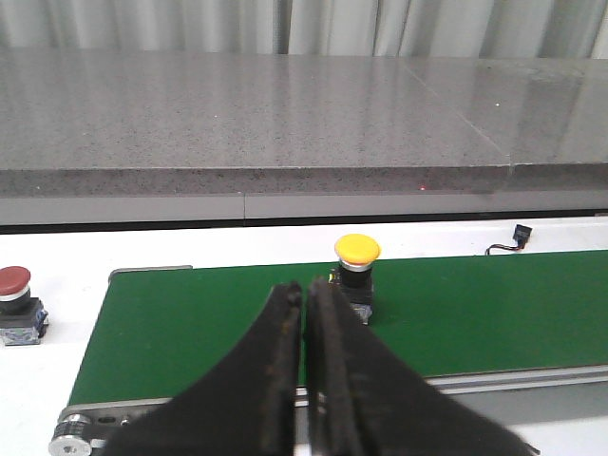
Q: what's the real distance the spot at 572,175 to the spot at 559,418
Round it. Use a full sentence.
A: The 3D distance between the spot at 572,175 and the spot at 559,418 comes to 38 cm.
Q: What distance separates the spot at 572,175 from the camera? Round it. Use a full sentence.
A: The depth of the spot at 572,175 is 67 cm.
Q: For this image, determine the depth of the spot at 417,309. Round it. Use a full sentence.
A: From where the picture was taken, the spot at 417,309 is about 43 cm away.
